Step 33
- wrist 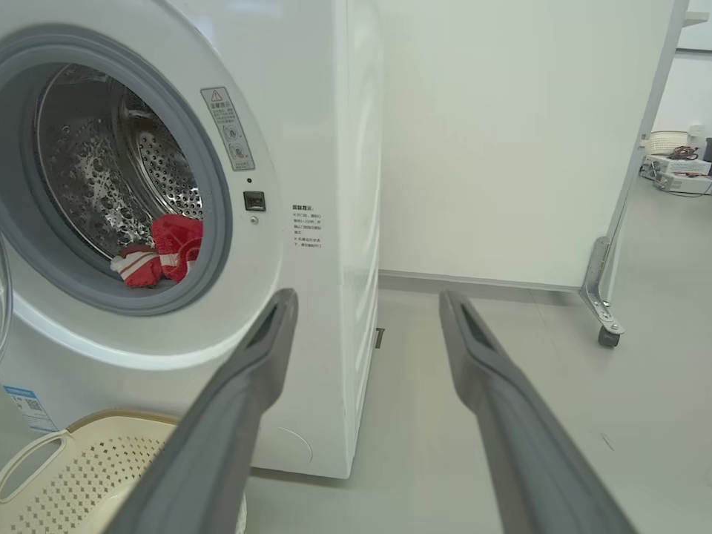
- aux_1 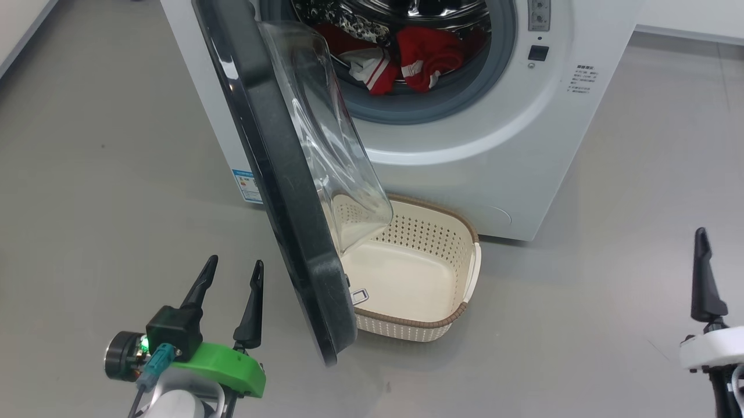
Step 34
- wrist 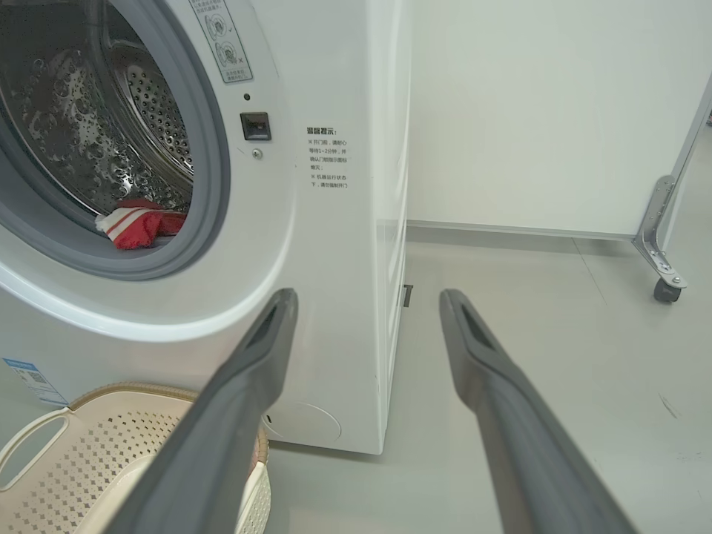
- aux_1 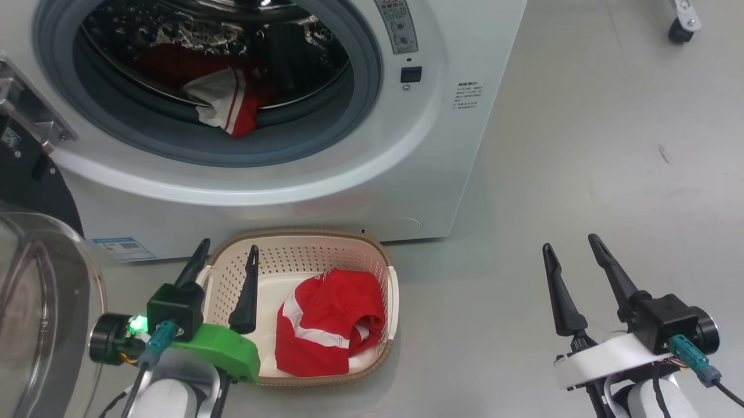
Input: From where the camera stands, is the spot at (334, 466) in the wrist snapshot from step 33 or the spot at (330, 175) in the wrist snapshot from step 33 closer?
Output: The spot at (330, 175) in the wrist snapshot from step 33.
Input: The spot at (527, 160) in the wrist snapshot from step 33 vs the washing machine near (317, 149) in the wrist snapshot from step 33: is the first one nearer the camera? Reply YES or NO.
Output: NO.
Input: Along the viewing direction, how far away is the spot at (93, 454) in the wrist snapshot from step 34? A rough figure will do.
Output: 444 millimetres.
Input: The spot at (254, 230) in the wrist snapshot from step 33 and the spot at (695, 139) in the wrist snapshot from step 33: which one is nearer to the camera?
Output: The spot at (254, 230) in the wrist snapshot from step 33.
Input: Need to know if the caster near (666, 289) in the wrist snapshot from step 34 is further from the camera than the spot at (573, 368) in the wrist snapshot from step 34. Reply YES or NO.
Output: YES.
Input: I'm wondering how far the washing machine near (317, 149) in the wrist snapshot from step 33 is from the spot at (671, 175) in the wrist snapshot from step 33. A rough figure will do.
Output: 2626 millimetres.
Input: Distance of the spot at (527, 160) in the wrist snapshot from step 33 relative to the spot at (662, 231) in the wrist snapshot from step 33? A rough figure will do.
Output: 1145 millimetres.
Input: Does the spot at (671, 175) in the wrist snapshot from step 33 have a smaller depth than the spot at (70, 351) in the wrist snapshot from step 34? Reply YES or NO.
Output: NO.
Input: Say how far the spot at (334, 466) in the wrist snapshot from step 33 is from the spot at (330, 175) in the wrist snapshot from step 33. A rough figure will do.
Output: 409 millimetres.
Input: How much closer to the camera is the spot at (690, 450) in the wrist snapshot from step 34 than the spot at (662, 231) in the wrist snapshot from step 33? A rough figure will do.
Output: 1022 millimetres.
